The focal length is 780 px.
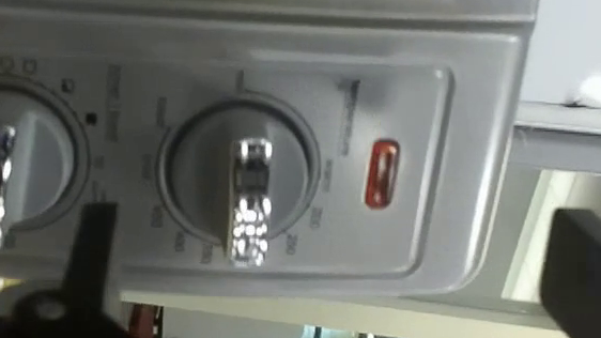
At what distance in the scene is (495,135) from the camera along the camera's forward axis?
21.8cm

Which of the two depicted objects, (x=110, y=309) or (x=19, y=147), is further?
(x=19, y=147)

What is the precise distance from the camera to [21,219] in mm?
198

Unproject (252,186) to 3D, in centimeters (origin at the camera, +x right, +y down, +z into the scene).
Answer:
(-1.2, 0.4, 18.7)

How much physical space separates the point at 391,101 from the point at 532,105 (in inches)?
15.54

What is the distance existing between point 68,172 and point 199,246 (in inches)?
1.58

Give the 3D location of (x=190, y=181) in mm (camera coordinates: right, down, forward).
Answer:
(-28, 3, 199)

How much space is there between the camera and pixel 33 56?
0.187 meters

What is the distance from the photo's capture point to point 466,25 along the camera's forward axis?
0.661 ft

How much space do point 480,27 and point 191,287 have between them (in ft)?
0.334

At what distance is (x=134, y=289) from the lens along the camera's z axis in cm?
21.5

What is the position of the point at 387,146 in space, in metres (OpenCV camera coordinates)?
(0.022, -0.006, 0.209)

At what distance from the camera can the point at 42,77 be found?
0.621 ft

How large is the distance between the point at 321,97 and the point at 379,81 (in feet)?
0.049

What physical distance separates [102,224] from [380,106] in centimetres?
8.7

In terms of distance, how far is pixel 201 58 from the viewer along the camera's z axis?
189 mm

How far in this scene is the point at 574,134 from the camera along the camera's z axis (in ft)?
1.902

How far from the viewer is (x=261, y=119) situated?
0.638 feet

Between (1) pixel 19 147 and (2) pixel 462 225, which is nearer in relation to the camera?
(1) pixel 19 147

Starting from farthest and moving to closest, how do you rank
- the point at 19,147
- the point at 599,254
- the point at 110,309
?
the point at 19,147 → the point at 599,254 → the point at 110,309

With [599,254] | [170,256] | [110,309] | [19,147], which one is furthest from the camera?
[170,256]

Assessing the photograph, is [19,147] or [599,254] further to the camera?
[19,147]

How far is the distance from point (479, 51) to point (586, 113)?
0.402 m
